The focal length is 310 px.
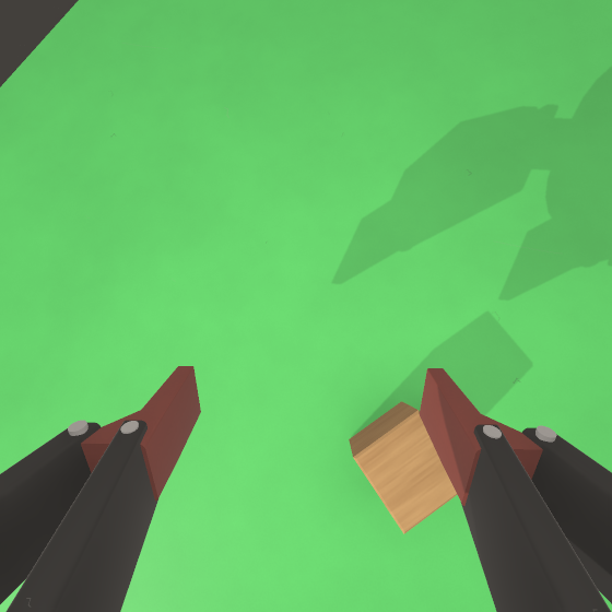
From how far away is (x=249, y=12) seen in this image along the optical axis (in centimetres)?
22.9

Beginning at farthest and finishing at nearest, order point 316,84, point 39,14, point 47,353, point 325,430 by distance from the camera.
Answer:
point 39,14
point 316,84
point 47,353
point 325,430

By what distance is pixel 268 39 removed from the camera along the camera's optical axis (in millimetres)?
223

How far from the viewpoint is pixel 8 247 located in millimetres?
207

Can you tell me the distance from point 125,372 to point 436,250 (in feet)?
0.654

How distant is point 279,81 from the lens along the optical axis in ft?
0.705

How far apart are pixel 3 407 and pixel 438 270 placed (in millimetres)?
273

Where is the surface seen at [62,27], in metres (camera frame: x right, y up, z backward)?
(-0.190, 0.217, -0.241)

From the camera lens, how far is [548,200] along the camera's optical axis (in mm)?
183

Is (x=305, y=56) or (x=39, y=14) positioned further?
(x=39, y=14)

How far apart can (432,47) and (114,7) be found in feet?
0.802

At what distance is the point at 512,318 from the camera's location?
0.172 metres

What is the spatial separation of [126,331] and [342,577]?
18.0 cm

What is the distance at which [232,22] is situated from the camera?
0.749 ft

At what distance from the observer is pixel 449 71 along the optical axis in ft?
0.674

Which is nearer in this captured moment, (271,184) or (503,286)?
(503,286)

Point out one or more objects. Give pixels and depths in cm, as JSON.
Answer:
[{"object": "block", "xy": [402, 466], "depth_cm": 13.1}]

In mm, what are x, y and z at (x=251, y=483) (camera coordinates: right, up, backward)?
(-29, -96, -167)
